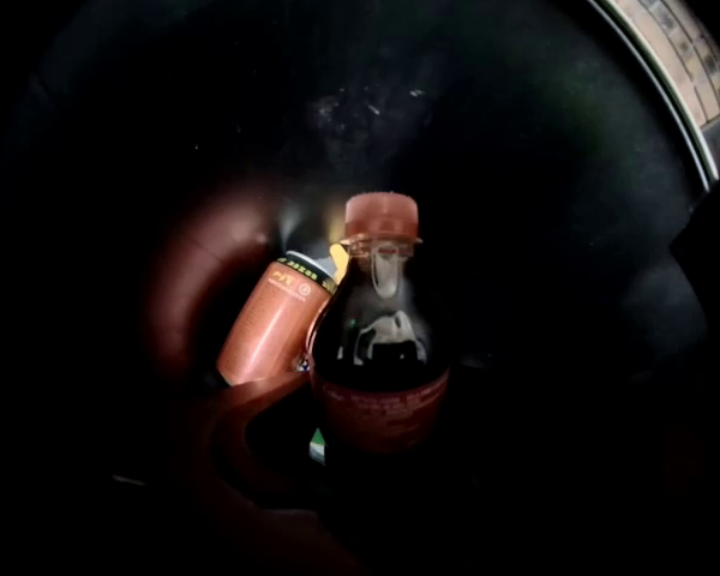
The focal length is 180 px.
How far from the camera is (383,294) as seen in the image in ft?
0.218

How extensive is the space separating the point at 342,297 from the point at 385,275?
2.0cm

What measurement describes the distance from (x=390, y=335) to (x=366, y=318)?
11 millimetres

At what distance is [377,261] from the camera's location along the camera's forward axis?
67mm

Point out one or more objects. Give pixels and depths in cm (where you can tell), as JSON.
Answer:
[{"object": "orange bottle", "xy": [270, 321]}, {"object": "dark cola bottle", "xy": [379, 351], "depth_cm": 5.9}]

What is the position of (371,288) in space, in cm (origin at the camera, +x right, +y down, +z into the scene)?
(0.4, 0.0, 6.8)

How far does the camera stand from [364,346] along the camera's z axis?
0.062 metres

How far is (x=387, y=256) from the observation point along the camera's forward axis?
0.066 m

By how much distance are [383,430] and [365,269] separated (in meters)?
0.066

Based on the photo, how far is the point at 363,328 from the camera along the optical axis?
6.4cm

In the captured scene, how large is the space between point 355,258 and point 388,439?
3.08 inches

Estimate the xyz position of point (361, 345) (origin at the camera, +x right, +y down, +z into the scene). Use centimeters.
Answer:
(0.1, 2.0, 6.2)

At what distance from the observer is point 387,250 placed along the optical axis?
0.217 feet

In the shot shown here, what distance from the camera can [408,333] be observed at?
0.201ft

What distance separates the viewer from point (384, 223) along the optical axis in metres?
0.064
